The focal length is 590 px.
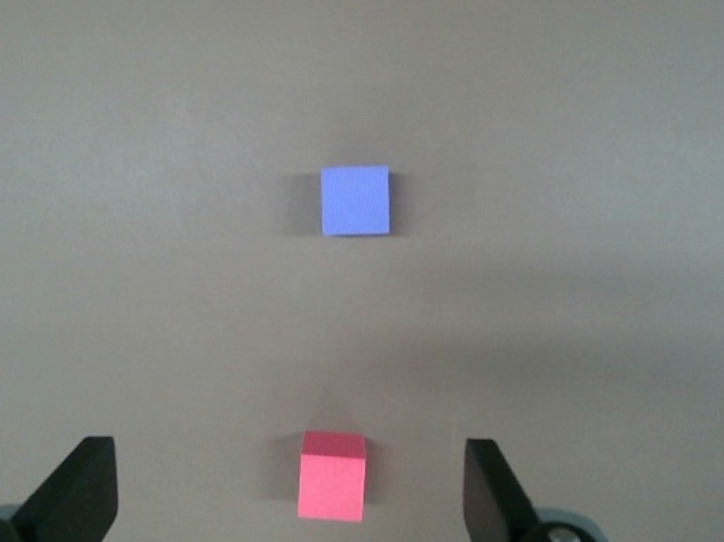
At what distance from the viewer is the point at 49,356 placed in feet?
1.949

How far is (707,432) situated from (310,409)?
40.8 cm

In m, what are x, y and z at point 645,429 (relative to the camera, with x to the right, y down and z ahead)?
(0.289, 0.162, 0.627)

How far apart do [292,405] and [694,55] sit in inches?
20.95

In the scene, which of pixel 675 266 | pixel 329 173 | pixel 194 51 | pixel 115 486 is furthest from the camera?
pixel 675 266

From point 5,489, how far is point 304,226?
1.380 ft

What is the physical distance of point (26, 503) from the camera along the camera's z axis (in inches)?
4.58

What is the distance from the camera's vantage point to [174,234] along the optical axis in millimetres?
588

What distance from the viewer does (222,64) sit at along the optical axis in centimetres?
57.3

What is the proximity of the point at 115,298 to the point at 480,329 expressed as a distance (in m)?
0.373

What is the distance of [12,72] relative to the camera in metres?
0.564

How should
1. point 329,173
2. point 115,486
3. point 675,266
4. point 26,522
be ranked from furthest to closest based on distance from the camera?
point 675,266 > point 329,173 > point 115,486 > point 26,522

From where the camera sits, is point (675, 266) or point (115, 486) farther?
point (675, 266)

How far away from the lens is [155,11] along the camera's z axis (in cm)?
56.5

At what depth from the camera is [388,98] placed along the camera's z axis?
1.917 feet

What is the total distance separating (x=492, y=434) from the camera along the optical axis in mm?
621

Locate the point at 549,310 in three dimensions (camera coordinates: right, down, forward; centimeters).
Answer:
(18.8, 4.0, 61.2)

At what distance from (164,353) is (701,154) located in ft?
1.895

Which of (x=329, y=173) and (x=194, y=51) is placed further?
(x=194, y=51)

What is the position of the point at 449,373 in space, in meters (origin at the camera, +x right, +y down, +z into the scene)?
(0.088, 0.104, 0.614)

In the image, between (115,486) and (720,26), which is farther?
(720,26)

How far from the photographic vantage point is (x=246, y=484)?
24.32 inches

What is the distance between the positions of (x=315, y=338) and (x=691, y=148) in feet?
1.381
